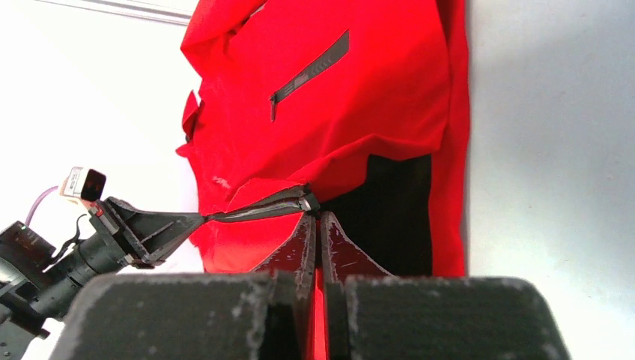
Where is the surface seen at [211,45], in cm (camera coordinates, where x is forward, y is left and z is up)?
(45.8, 15.6, 19.3)

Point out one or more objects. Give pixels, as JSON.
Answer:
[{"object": "zipper", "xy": [254, 211]}]

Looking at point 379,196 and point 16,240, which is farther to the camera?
point 16,240

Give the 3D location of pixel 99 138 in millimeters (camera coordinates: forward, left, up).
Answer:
(698, 482, 92)

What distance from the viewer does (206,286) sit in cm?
3.4

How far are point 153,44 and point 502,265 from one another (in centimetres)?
83.2

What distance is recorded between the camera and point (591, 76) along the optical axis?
0.11 metres

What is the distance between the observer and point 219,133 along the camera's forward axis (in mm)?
524

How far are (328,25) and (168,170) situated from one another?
2.060 ft

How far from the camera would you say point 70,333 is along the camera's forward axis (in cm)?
3.1

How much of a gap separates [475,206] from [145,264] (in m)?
0.40

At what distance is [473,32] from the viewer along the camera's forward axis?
151mm

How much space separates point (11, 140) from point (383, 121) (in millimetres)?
784

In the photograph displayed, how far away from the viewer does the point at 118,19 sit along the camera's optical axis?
2.302 ft

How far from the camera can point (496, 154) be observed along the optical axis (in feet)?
0.47

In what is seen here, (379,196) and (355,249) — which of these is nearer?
(355,249)

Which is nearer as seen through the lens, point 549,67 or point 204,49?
point 549,67

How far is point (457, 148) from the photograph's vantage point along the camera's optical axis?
0.524 feet
